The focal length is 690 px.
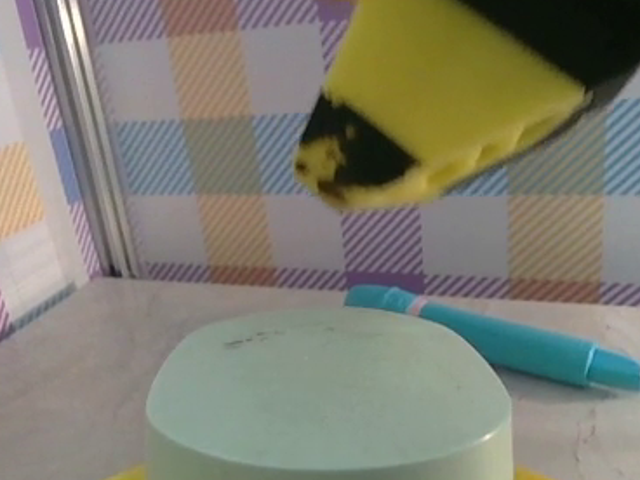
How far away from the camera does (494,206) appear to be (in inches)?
26.53

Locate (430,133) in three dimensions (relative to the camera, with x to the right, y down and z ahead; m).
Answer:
(0.023, -0.022, 0.141)

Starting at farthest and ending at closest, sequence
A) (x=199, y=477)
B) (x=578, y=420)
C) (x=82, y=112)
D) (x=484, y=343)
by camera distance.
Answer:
(x=82, y=112) > (x=484, y=343) > (x=578, y=420) > (x=199, y=477)

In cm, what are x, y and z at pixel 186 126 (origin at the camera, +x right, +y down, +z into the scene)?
(-14.8, -12.7, 76.8)

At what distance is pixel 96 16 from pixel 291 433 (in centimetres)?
78.3

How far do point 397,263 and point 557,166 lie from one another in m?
0.19

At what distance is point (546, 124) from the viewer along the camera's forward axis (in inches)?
5.98

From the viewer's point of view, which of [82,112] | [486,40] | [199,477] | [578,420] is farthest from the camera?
[82,112]

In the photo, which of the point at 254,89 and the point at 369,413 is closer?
the point at 369,413

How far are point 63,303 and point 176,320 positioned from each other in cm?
15.3

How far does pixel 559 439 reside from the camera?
0.43 metres

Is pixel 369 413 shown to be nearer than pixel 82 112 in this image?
Yes

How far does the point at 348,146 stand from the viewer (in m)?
0.14

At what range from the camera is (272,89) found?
0.72 meters

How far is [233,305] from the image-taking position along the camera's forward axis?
0.68 meters

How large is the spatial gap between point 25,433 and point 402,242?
0.40m

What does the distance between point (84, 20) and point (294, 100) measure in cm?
25.9

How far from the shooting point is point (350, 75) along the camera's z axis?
145 mm

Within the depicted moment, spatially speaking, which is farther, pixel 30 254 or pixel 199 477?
pixel 30 254

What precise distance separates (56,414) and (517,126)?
19.04 inches

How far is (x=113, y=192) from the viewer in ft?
2.68

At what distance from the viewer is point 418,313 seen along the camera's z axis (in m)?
0.54

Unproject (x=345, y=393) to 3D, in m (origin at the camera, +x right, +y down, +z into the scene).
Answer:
(0.002, 0.015, 0.066)
